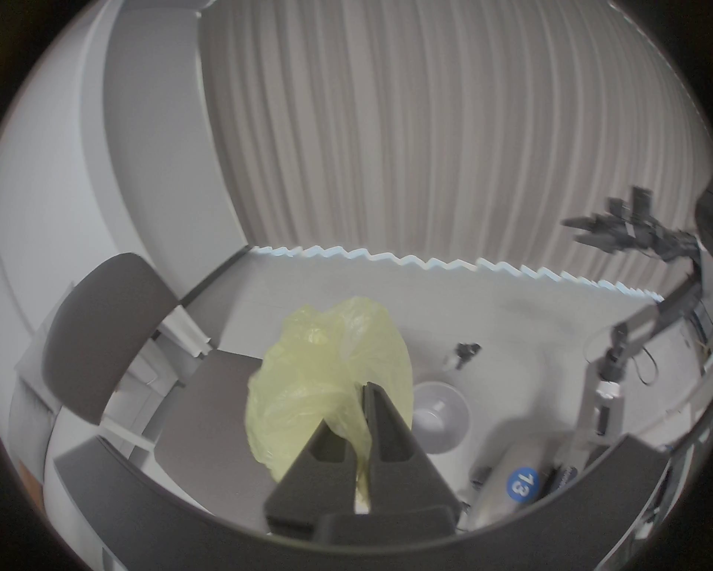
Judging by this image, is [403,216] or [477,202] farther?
[403,216]

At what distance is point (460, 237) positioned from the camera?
1.271m

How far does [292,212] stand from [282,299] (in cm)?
75.4

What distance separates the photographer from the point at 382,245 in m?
1.530

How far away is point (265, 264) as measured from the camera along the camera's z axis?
5.734 ft

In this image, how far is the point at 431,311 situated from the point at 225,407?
1051mm

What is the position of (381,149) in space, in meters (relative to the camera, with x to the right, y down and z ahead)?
(0.162, -0.892, 1.088)

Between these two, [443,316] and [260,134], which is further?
[260,134]

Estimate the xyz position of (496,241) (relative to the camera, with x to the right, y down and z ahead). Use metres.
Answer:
(1.014, -0.326, 1.188)

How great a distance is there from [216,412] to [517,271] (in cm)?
189.9

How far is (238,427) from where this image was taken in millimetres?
311

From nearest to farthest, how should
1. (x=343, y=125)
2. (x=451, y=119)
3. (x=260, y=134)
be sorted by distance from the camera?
(x=451, y=119) < (x=343, y=125) < (x=260, y=134)

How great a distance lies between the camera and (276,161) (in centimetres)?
128.5

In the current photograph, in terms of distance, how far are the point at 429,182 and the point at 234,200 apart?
69.81 inches

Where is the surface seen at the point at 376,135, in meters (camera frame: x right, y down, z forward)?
(0.124, -0.962, 1.023)

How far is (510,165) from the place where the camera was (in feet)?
2.784

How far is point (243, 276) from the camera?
1630mm

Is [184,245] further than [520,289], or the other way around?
[184,245]

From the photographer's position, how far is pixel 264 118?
42.34 inches

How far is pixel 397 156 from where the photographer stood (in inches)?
42.03

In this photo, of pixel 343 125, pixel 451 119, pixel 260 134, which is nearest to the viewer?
pixel 451 119

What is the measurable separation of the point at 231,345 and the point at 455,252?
5.489 feet

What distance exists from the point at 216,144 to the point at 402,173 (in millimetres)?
1715
